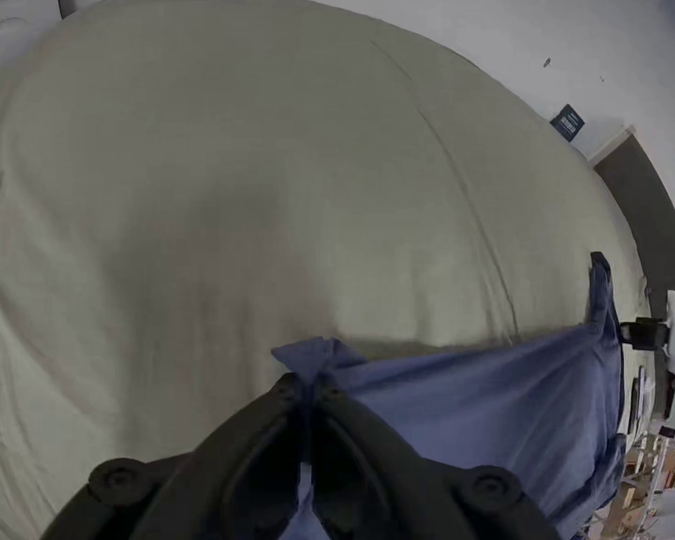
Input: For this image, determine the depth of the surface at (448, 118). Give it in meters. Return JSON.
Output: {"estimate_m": 0.299}
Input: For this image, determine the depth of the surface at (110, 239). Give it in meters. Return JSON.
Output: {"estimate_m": 0.118}
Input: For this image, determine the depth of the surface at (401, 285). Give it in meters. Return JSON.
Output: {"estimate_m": 0.172}
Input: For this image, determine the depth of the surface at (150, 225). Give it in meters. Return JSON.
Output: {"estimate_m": 0.130}
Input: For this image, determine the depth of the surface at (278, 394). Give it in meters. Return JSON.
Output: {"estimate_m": 0.086}
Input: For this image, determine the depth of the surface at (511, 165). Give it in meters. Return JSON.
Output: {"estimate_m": 0.318}
